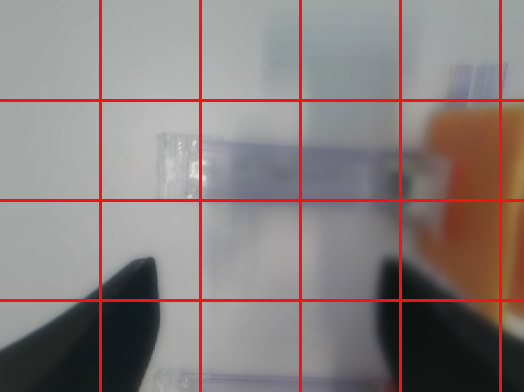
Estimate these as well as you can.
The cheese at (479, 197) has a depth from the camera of 176 mm.
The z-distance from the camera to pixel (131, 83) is 241 mm.
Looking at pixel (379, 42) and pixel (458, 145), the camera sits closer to pixel (458, 145).
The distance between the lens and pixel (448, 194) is 204 mm.
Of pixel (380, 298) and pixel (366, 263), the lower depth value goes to pixel (380, 298).
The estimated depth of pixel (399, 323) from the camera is 104 mm.
